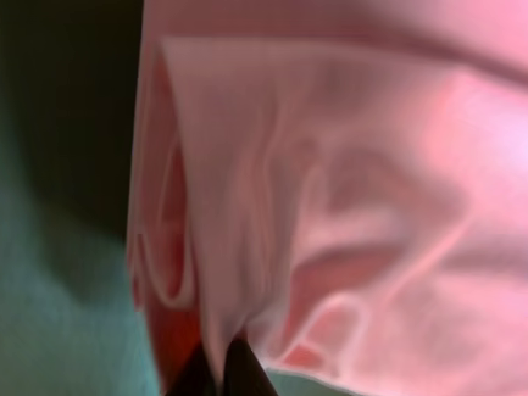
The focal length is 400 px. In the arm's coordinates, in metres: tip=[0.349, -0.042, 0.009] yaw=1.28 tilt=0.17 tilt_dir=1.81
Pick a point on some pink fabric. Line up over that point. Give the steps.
Pink fabric: at (365, 219)
Spot straight below the gripper: (202, 314)
Error right in the image ≈ 0.043 m
Error up in the image ≈ 0.028 m
Image right, in the arm's axes = (cos(yaw), sin(yaw)) = (cos(1.28), sin(1.28)) = (0.287, 0.958)
Image up, in the arm's axes = (-sin(yaw), cos(yaw)) = (-0.958, 0.287)
Move = error right · image right + error up · image up = 0.043 · (0.287, 0.958) + 0.028 · (-0.958, 0.287) = (-0.014, 0.049) m
Target = tip + move = (0.349, -0.042) + (-0.014, 0.049) = (0.335, 0.007) m
Length of the move = √((-0.014)² + 0.049²) = 0.051 m
Lined up before moving (within 0.02 m)? 0.051 ≥ 0.02, so no
